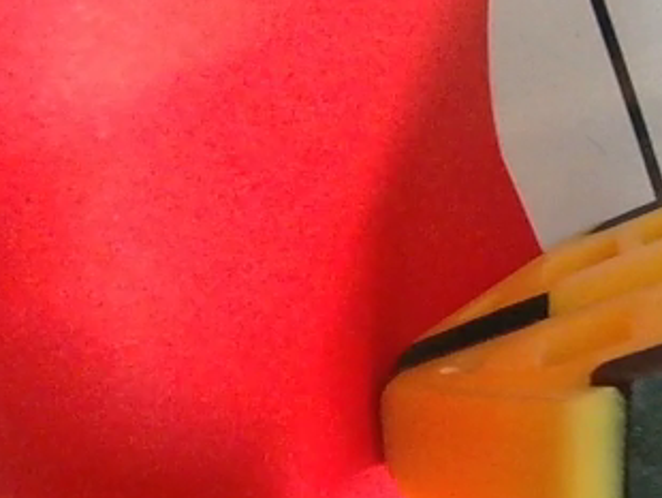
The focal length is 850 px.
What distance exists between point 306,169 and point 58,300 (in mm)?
36

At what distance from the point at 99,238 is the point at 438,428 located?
0.143 ft

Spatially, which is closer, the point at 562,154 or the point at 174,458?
the point at 174,458

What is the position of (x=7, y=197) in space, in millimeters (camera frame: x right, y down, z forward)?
(-33, -5, 85)

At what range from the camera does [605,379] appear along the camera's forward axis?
2.96 inches

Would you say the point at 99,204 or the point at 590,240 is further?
the point at 590,240

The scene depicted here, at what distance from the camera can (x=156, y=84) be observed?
0.096 m

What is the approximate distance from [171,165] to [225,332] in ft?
0.066

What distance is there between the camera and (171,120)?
9.7cm

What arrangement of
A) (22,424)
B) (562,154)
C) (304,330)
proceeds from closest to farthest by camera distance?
1. (22,424)
2. (304,330)
3. (562,154)

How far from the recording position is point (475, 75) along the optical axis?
12.8cm

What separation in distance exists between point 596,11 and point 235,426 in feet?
0.317

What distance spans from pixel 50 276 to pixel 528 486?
53 millimetres

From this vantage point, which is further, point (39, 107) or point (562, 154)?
point (562, 154)

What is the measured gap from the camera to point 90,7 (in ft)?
0.300

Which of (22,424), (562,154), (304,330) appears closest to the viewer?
(22,424)

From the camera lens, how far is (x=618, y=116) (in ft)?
0.485

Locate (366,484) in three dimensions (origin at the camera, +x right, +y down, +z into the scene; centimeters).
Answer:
(0.5, 3.1, 11.0)

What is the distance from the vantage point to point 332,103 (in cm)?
11.1

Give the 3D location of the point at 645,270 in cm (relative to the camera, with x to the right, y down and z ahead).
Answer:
(3.8, 0.3, 10.2)

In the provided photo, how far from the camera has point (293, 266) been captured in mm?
105

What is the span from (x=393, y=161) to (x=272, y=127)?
0.064 feet

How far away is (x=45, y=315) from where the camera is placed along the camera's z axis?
0.087m
